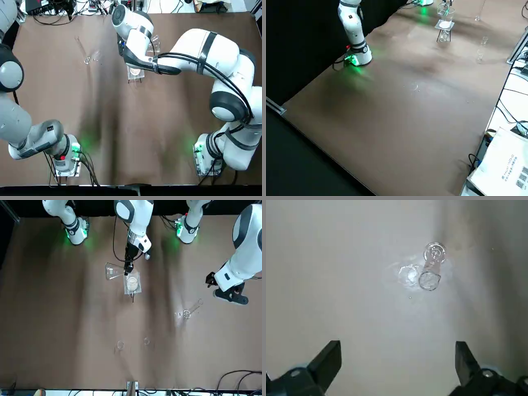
- how far is the cylinder at (431, 265) in front of gripper along the direction its pointing
Answer in a sentence.
- The axial distance from the jaws to the cylinder at (431, 265) is 37.2 cm.
- The cylinder at (431, 265): left or right of the hand? Tell me briefly.
- The cylinder at (431, 265) lies to the gripper's right.
- Determine, in the wrist camera frame, whether the TCP must shift up or down to point straight at the cylinder at (431, 265). Answer in a sentence.
- In this camera frame, the fingers aim at the cylinder at (431, 265) once they move up.
